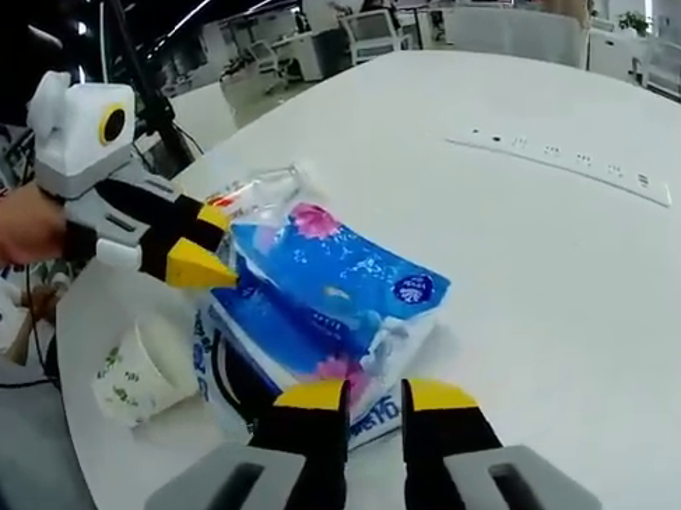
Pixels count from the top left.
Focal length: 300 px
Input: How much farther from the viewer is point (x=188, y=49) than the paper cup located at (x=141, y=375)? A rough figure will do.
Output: Roughly 369cm
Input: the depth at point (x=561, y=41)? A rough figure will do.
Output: Roughly 53cm
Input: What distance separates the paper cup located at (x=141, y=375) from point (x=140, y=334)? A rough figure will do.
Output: Roughly 3cm
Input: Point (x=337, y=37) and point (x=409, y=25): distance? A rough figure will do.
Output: Roughly 85cm
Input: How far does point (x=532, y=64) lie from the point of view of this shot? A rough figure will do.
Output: Roughly 51cm
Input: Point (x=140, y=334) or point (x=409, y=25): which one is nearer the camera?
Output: Point (x=140, y=334)
